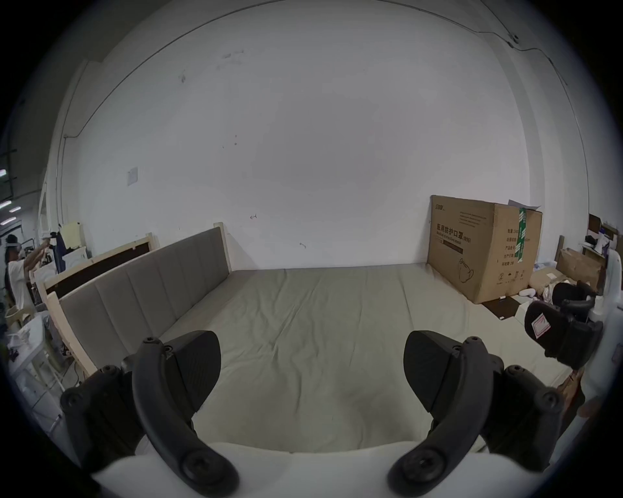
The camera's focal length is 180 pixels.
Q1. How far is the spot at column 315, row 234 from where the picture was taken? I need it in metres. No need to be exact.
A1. 1.24

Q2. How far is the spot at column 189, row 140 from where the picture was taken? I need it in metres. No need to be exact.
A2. 1.07

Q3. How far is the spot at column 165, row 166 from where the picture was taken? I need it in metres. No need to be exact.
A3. 1.14

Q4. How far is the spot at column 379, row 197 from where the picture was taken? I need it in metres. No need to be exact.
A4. 1.14

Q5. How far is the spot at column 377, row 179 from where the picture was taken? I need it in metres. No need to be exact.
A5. 1.10

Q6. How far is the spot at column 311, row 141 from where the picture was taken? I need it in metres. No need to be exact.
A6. 1.06

